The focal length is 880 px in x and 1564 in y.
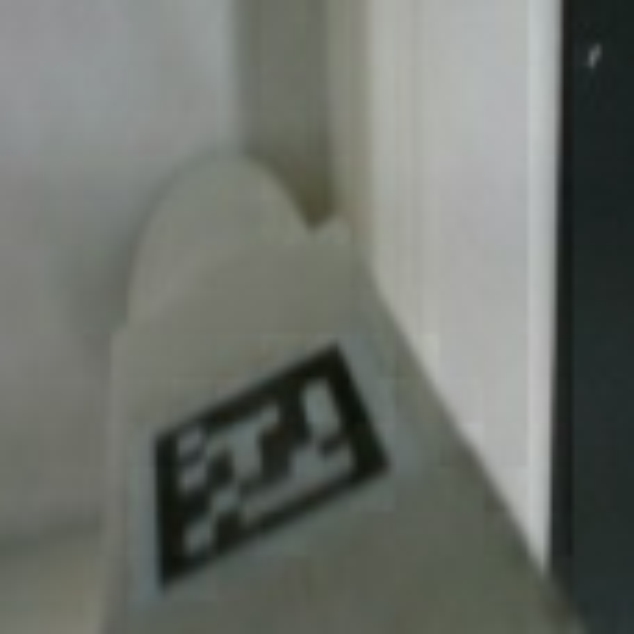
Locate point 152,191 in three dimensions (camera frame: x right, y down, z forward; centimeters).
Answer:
(-2.6, -1.1, 13.8)

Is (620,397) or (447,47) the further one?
(620,397)

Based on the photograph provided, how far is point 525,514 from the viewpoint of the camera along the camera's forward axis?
0.137 m

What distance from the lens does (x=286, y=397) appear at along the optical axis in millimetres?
87

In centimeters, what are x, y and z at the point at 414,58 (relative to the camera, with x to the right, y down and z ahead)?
(1.3, -1.9, 11.8)

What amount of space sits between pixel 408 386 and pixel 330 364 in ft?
0.033

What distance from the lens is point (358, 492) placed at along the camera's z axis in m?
0.074

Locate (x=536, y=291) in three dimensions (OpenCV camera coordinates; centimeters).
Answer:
(3.1, -0.2, 12.9)

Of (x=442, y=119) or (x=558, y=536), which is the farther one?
(x=558, y=536)

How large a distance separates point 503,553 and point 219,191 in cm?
7.7

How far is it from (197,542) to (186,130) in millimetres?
69

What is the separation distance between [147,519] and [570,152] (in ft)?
0.335

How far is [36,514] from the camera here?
144 millimetres

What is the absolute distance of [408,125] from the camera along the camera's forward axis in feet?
0.392

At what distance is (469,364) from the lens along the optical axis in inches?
5.08

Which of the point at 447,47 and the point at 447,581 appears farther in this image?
the point at 447,47

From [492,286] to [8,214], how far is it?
0.240 ft

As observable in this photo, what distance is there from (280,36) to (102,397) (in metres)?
0.044

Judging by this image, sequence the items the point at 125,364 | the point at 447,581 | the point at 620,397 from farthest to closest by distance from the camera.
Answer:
the point at 620,397
the point at 125,364
the point at 447,581

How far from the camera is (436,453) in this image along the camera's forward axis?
7.4 cm

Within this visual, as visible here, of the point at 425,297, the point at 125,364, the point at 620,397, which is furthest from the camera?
the point at 620,397

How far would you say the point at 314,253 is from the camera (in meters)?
0.109

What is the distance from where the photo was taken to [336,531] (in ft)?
0.234
